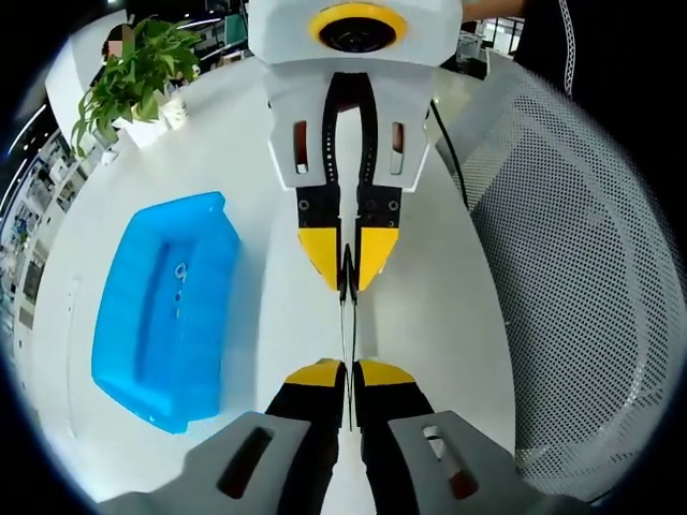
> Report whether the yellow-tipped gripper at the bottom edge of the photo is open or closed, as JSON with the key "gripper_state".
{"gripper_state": "closed"}
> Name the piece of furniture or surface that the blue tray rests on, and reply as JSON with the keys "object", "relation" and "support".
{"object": "blue tray", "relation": "on", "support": "white table"}
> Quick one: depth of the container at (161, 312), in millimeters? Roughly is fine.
Roughly 148 millimeters from the viewpoint.
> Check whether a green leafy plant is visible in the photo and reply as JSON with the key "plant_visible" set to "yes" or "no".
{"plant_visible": "yes"}
